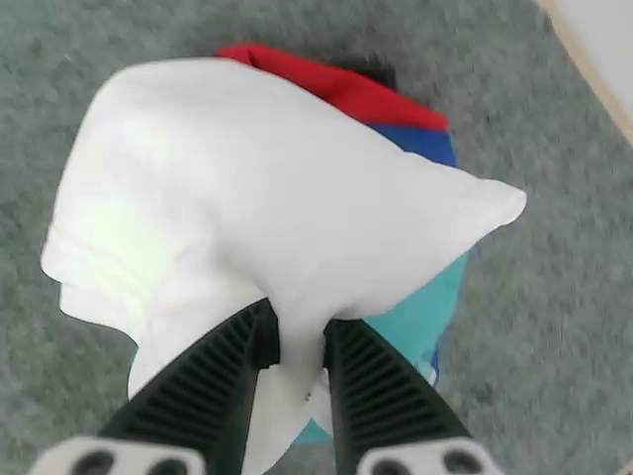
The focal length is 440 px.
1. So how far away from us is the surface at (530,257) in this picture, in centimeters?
31.0
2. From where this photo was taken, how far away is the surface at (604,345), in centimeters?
31.1
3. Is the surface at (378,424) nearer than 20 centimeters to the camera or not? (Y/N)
Y
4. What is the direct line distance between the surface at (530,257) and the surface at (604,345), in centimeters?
8.0
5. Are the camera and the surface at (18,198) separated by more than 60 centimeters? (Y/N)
N
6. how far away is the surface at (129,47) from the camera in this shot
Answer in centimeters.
28.7
